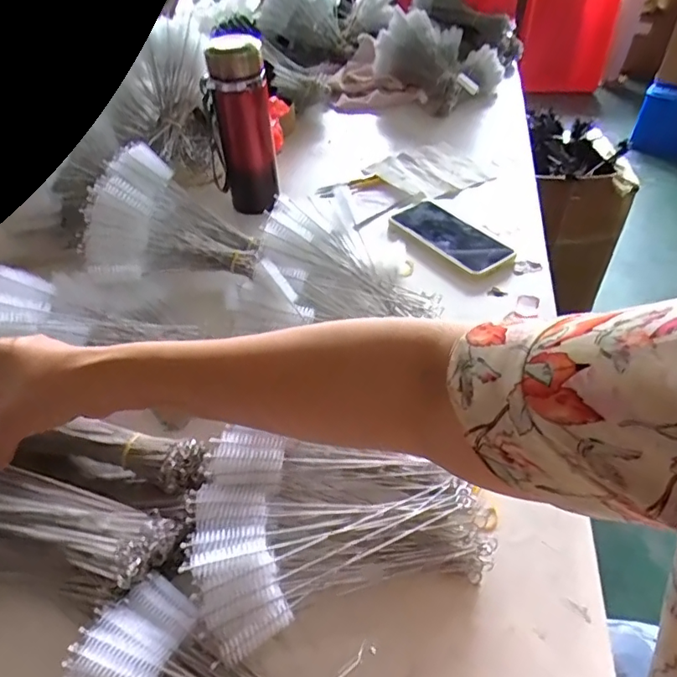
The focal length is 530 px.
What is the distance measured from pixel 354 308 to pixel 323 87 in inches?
23.20

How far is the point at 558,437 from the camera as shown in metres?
0.23

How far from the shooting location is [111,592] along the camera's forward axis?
1.109ft

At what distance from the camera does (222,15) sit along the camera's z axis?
90.7 cm

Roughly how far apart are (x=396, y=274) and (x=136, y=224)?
0.975ft

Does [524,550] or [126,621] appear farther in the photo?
[524,550]

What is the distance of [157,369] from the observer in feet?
1.02

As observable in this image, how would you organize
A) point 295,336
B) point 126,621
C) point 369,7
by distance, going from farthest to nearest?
1. point 369,7
2. point 126,621
3. point 295,336

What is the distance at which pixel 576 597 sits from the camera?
37.2cm

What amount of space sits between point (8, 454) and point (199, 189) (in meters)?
0.47

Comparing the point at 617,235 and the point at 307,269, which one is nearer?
the point at 307,269

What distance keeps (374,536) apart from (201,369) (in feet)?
0.57

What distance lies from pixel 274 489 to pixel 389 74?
0.88m

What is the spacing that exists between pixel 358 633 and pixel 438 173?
2.152 ft

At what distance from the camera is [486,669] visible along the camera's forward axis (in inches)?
13.69

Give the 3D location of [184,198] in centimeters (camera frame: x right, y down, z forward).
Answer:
(-18.4, -16.7, 63.0)

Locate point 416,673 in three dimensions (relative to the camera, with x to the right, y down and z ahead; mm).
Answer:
(52, 221, 348)

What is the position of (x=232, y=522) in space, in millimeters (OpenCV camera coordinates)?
(-74, 128, 366)

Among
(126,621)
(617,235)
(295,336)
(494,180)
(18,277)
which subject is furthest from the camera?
(617,235)

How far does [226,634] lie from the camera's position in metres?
0.33

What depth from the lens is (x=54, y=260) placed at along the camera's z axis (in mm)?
700

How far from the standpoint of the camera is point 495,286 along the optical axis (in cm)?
61.3

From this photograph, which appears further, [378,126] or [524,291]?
[378,126]
